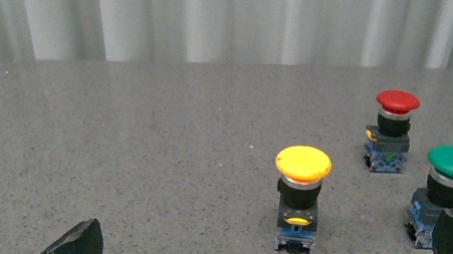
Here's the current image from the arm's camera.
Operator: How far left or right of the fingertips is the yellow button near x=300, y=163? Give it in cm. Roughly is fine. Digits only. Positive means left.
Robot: -4
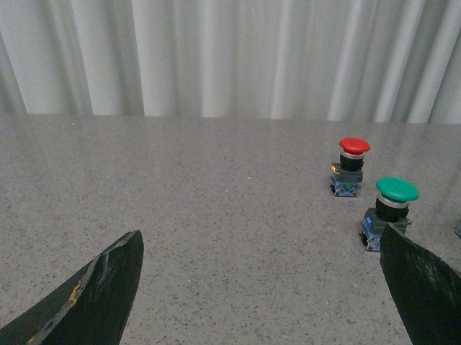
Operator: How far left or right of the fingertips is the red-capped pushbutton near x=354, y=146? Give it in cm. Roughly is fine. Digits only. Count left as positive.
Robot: -15
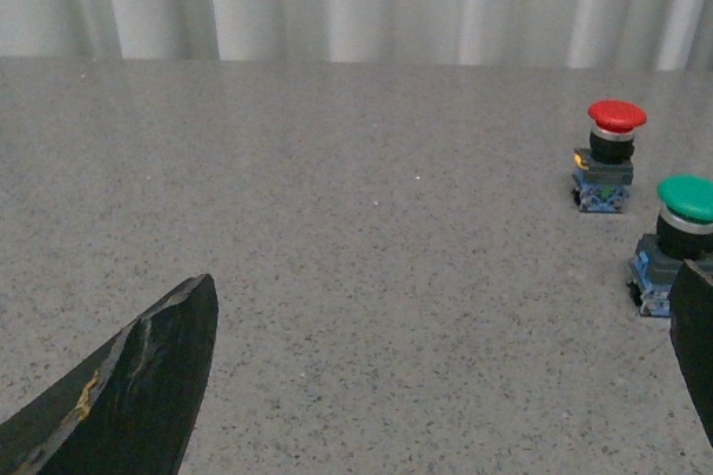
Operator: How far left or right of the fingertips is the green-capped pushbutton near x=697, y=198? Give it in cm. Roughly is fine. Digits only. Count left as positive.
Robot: -15
